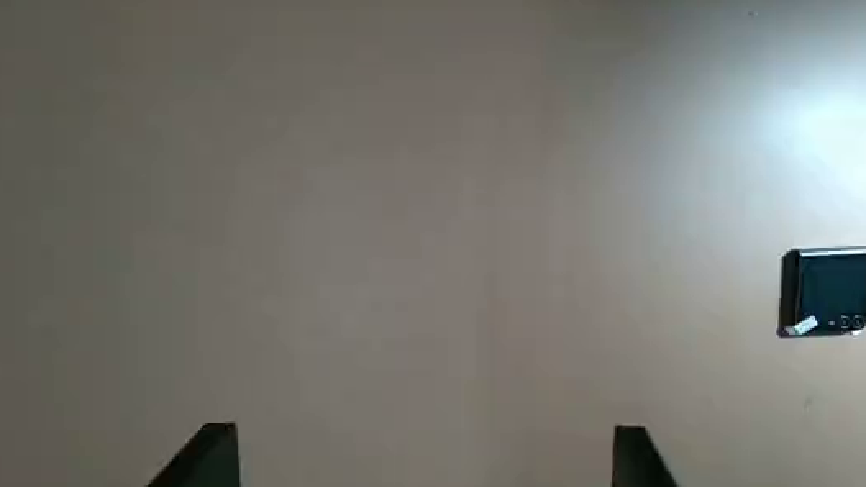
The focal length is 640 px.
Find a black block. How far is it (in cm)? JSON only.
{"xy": [829, 292], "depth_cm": 62.9}
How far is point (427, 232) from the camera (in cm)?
62.3
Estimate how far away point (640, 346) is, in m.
0.643
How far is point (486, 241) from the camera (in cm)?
62.4
